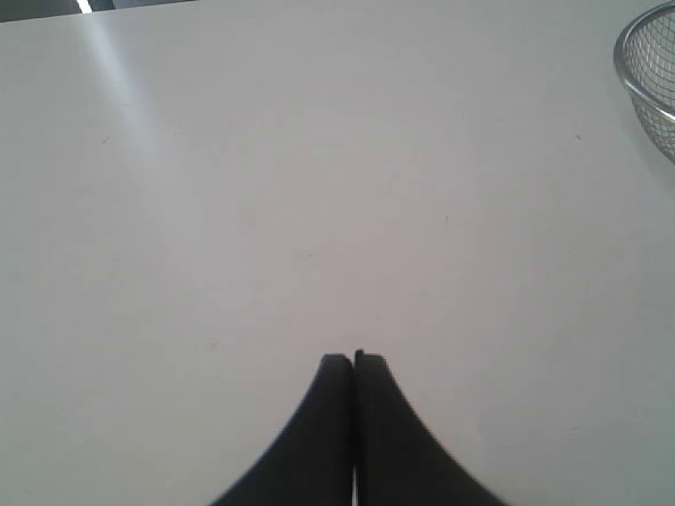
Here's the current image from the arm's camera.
lateral correction for the basket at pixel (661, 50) ... right
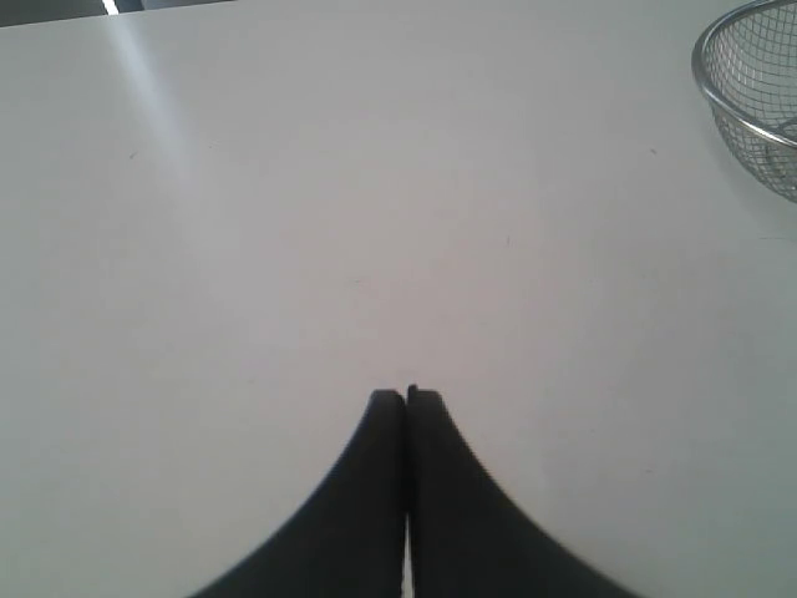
lateral correction for the basket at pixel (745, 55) ... right
